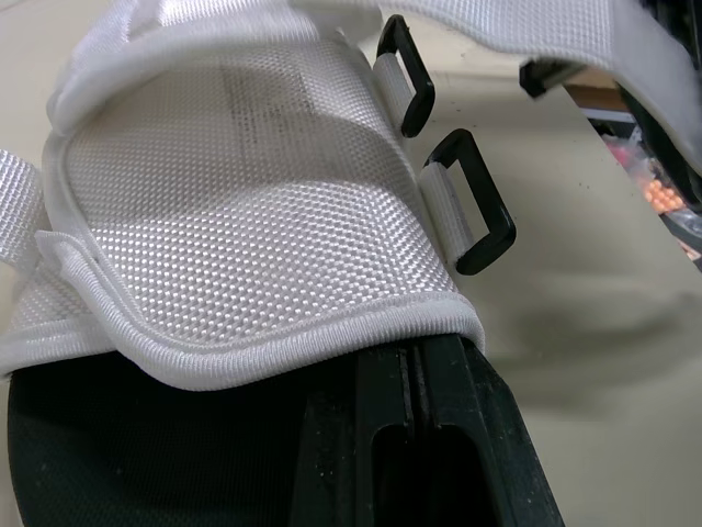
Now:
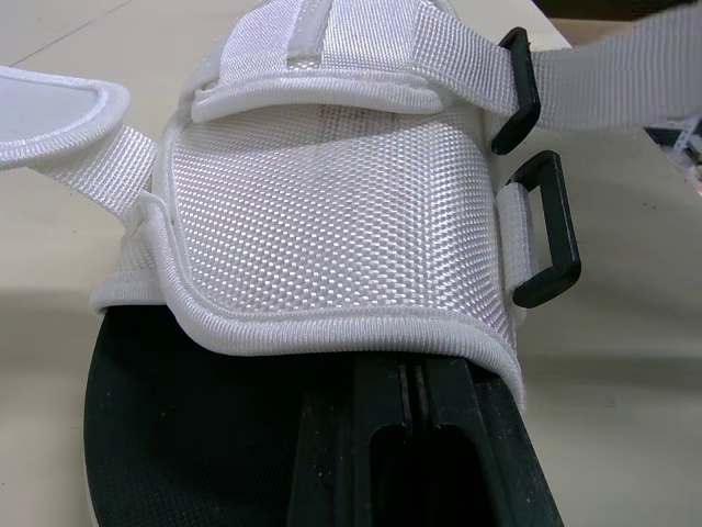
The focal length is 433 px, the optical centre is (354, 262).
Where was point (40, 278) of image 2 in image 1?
out of view
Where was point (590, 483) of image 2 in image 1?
hidden
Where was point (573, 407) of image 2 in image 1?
hidden
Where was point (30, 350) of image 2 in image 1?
out of view
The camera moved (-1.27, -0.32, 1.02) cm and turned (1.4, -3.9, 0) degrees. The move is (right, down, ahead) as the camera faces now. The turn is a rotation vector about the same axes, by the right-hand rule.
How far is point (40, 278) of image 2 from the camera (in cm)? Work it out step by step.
In image 1: out of view, so can't triangulate
Estimated depth ≈ 14.9 cm
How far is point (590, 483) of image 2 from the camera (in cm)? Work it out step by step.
In image 1: hidden, so can't triangulate
Estimated depth ≈ 10.4 cm
